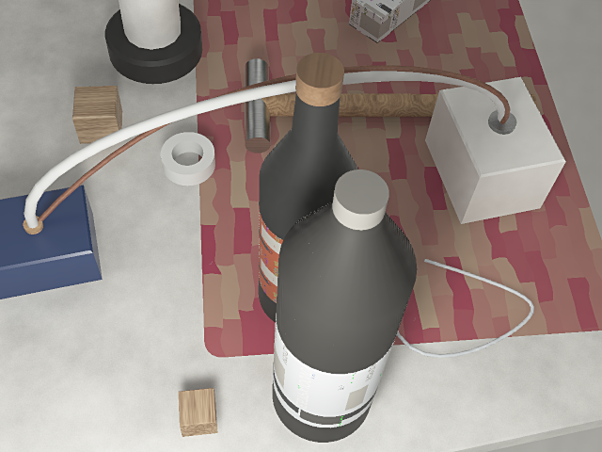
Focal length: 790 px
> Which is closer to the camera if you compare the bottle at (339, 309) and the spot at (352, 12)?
the bottle at (339, 309)
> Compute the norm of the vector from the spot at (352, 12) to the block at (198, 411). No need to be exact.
around 20 inches
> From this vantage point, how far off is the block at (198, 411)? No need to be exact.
around 26 inches
